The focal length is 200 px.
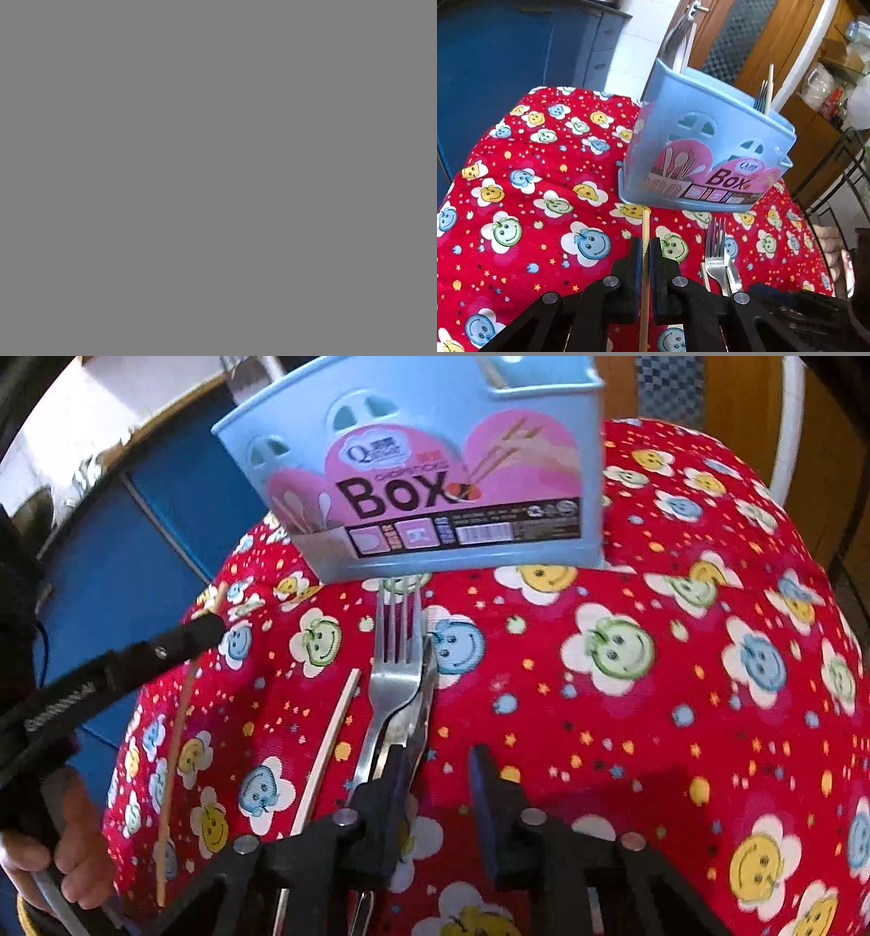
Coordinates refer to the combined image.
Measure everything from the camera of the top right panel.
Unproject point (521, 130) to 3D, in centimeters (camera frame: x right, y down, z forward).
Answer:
(-18.7, -7.0, 23.0)

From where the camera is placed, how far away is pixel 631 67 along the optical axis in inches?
48.79

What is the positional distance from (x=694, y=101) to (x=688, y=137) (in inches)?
1.19

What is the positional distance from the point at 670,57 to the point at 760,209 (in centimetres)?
26.6

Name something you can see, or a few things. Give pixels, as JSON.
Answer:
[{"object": "chopstick", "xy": [644, 292]}]

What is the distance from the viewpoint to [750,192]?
0.217m

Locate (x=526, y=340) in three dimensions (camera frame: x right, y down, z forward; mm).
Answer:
(-45, 57, 40)

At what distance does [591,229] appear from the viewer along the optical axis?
0.152 m

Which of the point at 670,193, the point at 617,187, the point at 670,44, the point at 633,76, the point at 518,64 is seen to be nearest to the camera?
the point at 670,44

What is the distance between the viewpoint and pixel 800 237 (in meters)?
0.258

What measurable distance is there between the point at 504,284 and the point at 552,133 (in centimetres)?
20.3

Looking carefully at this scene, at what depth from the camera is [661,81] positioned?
0.430 ft

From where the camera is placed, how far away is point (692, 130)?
147 millimetres

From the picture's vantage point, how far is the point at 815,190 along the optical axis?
0.652 meters

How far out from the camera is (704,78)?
0.575 feet

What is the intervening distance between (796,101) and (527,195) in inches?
54.70

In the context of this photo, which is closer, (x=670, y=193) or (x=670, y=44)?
(x=670, y=44)

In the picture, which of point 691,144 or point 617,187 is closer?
point 691,144
